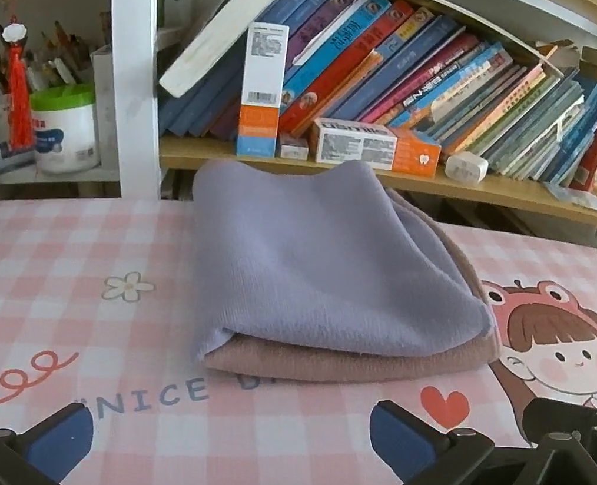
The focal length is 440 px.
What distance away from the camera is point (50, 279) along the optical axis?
0.297 m

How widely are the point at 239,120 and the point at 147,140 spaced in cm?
9.6

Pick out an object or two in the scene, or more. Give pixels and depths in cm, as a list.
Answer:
- white shelf post (138,47): 35.9 cm
- bookshelf (408,89): 49.0 cm
- folded dusty-pink cloth (350,362): 24.3 cm
- folded lavender cloth (326,271): 26.8 cm
- pink checked table mat (8,306): 26.2 cm

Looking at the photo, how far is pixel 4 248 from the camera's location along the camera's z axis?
0.325 metres

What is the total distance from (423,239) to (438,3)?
29.4 centimetres

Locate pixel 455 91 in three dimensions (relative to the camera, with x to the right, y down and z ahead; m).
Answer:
(0.200, -0.191, 0.504)

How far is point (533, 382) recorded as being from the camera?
0.894 feet

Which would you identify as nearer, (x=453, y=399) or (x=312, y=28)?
(x=453, y=399)

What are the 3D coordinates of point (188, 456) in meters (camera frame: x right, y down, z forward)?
(-0.052, 0.104, 0.192)

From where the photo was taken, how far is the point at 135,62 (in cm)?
36.5

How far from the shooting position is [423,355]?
24.1cm

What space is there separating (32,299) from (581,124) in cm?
69.6

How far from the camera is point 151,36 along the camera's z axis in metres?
0.357

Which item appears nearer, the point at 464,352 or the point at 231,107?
the point at 464,352

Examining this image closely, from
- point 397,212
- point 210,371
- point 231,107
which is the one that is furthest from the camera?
point 231,107

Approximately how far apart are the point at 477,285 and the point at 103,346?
0.248 metres

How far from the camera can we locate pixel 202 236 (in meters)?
0.277

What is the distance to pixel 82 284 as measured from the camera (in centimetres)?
29.8
